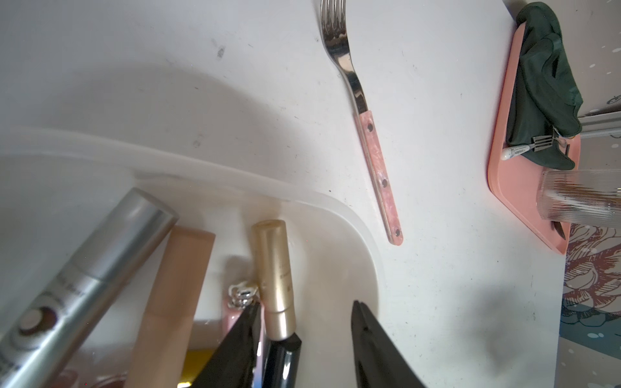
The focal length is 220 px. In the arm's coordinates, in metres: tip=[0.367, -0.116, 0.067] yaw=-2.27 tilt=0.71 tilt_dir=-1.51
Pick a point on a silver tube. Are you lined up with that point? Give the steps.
Silver tube: at (101, 269)
Going straight down, the gripper lands at: (273, 281)
Gap right in the picture ~ -0.075 m
Gap up in the picture ~ 0.021 m
Picture right, in the arm's axes = (cos(yaw), sin(yaw)) = (cos(-2.27), sin(-2.27)) = (-0.644, -0.765)
Picture up, in the arm's axes = (-sin(yaw), cos(yaw)) = (0.765, -0.644)
Move = gap right * picture right + gap up * picture up = -0.075 * (-0.644, -0.765) + 0.021 * (0.765, -0.644) = (0.064, 0.044) m
New position = tip + move = (0.367, -0.116) + (0.064, 0.044) = (0.431, -0.072) m
Distance to move = sqrt(0.064**2 + 0.044**2) = 0.078 m
Lined up (within 0.02 m)? 0.078 >= 0.02, so no
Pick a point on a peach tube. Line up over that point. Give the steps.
Peach tube: at (175, 285)
Going straight down, the gripper lands at: (273, 281)
Gap right in the picture ~ -0.049 m
Gap up in the picture ~ 0.011 m
Picture right, in the arm's axes = (cos(yaw), sin(yaw)) = (cos(-2.27), sin(-2.27)) = (-0.644, -0.765)
Picture up, in the arm's axes = (-sin(yaw), cos(yaw)) = (0.765, -0.644)
Move = gap right * picture right + gap up * picture up = -0.049 * (-0.644, -0.765) + 0.011 * (0.765, -0.644) = (0.040, 0.030) m
New position = tip + move = (0.367, -0.116) + (0.040, 0.030) = (0.407, -0.086) m
Distance to move = sqrt(0.040**2 + 0.030**2) = 0.050 m
Lined up already (within 0.02 m)? 0.050 >= 0.02, so no
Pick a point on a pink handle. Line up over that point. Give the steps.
Pink handle: at (375, 160)
Going straight down, the gripper lands at: (273, 281)
Gap right in the picture ~ 0.093 m
Gap up in the picture ~ 0.071 m
Picture right, in the arm's axes = (cos(yaw), sin(yaw)) = (cos(-2.27), sin(-2.27)) = (-0.644, -0.765)
Picture up, in the arm's axes = (-sin(yaw), cos(yaw)) = (0.765, -0.644)
Move = gap right * picture right + gap up * picture up = 0.093 * (-0.644, -0.765) + 0.071 * (0.765, -0.644) = (-0.006, -0.117) m
New position = tip + move = (0.367, -0.116) + (-0.006, -0.117) = (0.361, -0.233) m
Distance to move = sqrt((-0.006)**2 + (-0.117)**2) = 0.117 m
Lined up already (within 0.02 m)? 0.117 >= 0.02, so no
